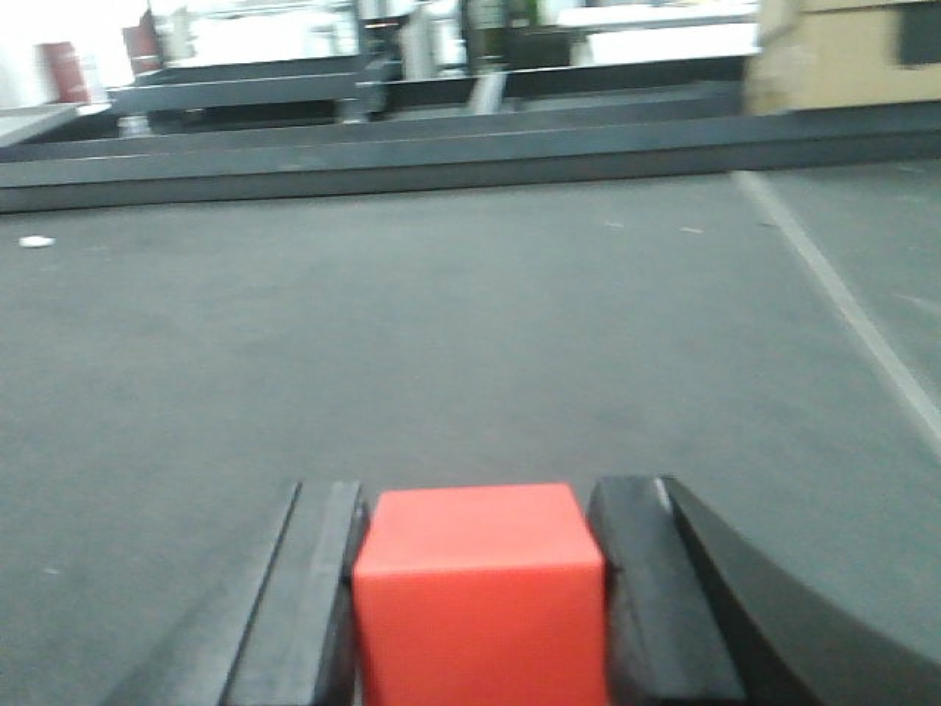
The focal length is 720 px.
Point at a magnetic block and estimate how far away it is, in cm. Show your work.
Pixel: (478, 581)
Edges: (355, 597), (602, 594)
Size in the image = sqrt((602 - 355)**2 + (597 - 594)**2) = 247 px
Real size ~ 3.2 cm
Depth = focal length * real size / size in the image = 720 * 3.2 / 247 = 9.3 cm
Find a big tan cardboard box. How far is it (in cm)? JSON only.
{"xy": [828, 55], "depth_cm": 93.4}
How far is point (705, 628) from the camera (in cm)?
8.0
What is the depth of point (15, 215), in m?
1.170
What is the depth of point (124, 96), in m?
1.730
